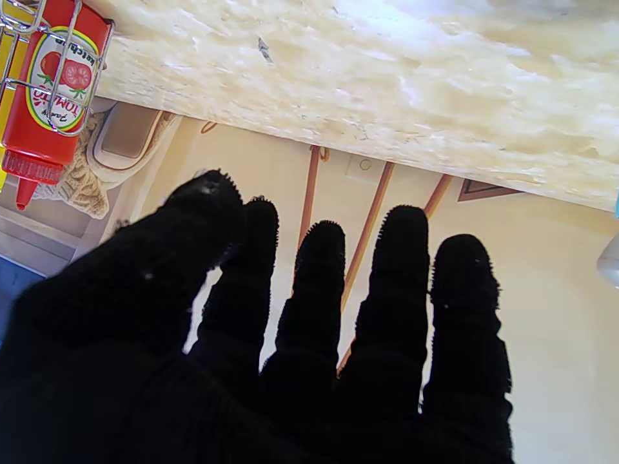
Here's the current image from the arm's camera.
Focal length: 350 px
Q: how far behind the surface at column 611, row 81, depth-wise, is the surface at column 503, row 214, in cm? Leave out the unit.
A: 24.9
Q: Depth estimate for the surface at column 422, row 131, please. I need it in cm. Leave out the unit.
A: 31.2
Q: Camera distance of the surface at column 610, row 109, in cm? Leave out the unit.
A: 19.9
